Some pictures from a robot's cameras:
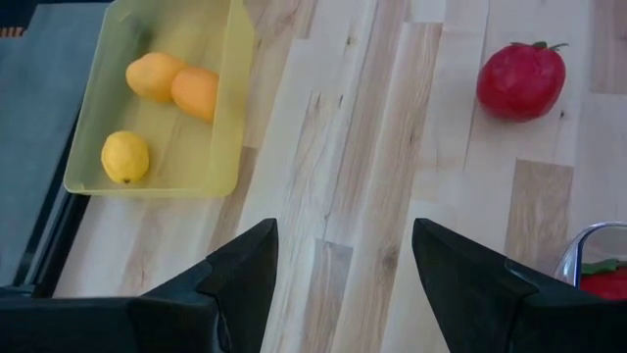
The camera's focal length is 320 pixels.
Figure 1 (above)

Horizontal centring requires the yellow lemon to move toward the right.
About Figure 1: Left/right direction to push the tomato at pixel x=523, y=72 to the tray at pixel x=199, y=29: left.
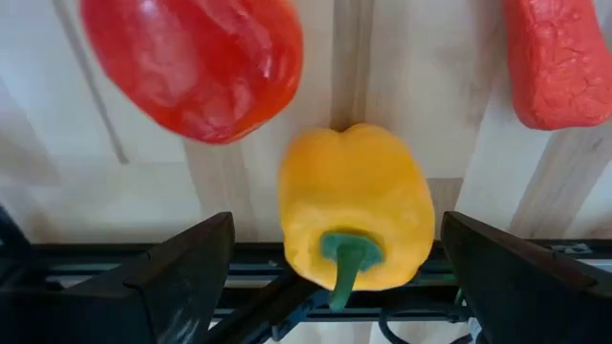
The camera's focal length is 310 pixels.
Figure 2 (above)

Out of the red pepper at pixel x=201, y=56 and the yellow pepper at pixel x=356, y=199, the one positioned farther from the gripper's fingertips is the red pepper.
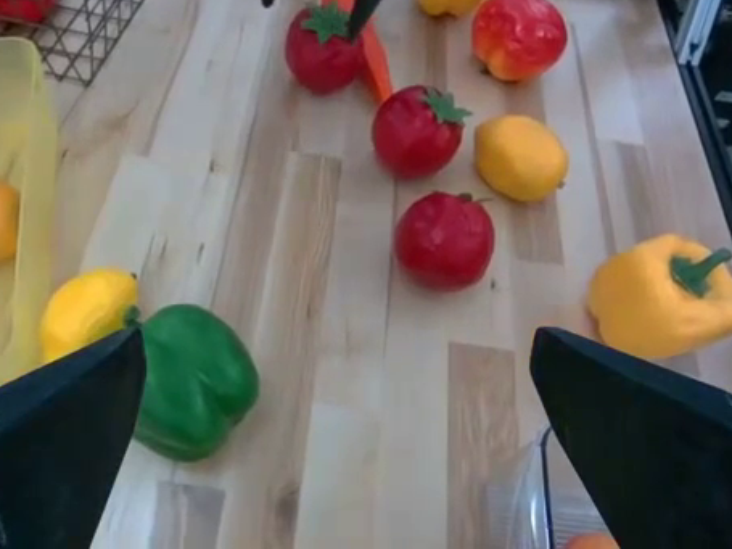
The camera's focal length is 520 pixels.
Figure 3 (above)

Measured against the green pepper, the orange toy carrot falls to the right in the image.
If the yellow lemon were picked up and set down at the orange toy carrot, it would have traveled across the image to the left.
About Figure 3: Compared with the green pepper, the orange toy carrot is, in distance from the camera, farther.
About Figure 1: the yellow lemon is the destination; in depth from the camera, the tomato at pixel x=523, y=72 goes farther
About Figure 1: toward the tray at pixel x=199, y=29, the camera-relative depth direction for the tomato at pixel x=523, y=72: farther
